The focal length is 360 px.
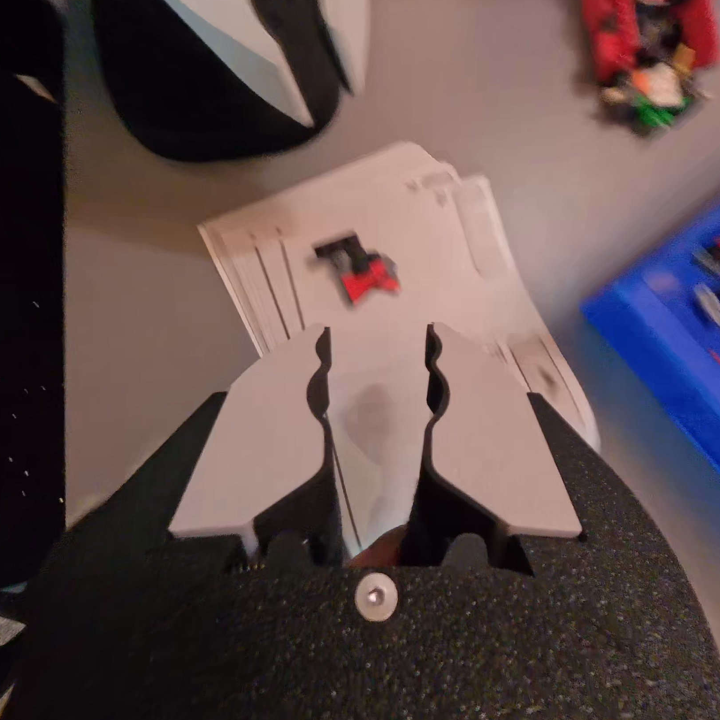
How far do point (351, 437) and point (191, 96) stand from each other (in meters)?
0.194

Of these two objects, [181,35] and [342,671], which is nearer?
[342,671]

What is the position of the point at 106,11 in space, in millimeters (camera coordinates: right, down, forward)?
(-130, -180, 190)

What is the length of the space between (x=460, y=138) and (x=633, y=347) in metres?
0.149

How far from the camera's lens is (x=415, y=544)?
170 mm

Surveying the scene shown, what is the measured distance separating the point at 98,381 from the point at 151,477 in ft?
0.472

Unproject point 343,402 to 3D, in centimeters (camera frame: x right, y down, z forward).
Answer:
(-0.7, 2.2, 18.5)

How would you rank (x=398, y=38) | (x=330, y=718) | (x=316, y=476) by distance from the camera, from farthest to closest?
1. (x=398, y=38)
2. (x=316, y=476)
3. (x=330, y=718)

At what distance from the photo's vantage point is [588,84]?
20.8 centimetres

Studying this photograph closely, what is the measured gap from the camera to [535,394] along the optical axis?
0.089 m

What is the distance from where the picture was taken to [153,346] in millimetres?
189

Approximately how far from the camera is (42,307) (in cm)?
19.1

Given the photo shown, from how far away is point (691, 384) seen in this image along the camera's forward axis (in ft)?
0.451

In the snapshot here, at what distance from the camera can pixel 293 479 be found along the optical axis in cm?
7.2

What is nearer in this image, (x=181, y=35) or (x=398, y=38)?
(x=181, y=35)

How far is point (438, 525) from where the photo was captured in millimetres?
75

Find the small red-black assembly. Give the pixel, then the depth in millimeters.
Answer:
(357, 269), 184 millimeters

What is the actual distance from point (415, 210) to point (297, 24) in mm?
121
